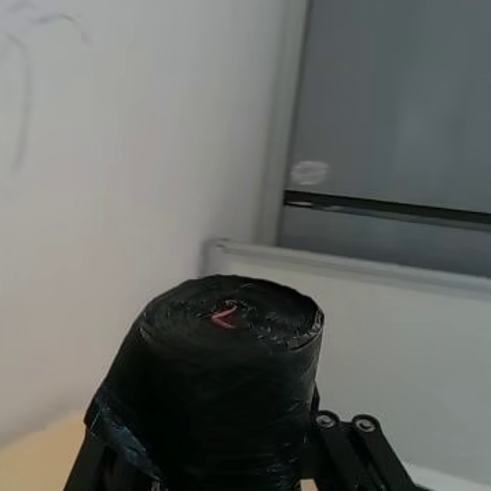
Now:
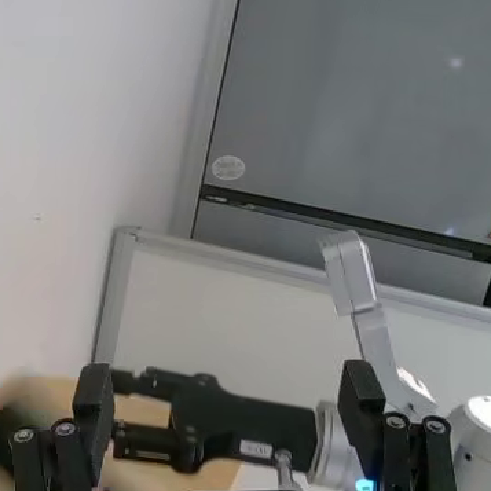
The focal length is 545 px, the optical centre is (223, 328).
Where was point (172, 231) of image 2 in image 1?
[258, 239]
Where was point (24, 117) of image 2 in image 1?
[118, 151]
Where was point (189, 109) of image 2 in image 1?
[268, 119]
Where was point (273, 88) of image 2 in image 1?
[350, 89]
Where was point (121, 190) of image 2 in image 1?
[208, 205]
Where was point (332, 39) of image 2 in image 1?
[407, 32]
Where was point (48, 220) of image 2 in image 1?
[144, 240]
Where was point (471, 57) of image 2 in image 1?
out of view
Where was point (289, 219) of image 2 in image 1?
[374, 217]
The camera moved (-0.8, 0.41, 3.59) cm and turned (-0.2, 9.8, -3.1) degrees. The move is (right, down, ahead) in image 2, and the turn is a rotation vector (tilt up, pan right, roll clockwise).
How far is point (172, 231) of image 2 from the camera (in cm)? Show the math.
Match in image 1: (258, 239)
Lens distortion: small
Corrected for the turn = (258, 239) rotated by (0.2, -9.8, 3.1) degrees = (169, 236)
Disparity in y = 236 - 231 = 5 px, too small to triangulate
Estimated depth ~ 114.2 cm
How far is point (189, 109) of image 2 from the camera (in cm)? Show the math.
Match in image 1: (268, 119)
Lens distortion: small
Corrected for the turn = (268, 119) rotated by (0.2, -9.8, 3.1) degrees = (186, 117)
Disparity in y = 117 - 109 = 8 px, too small to triangulate
Estimated depth ~ 105.8 cm
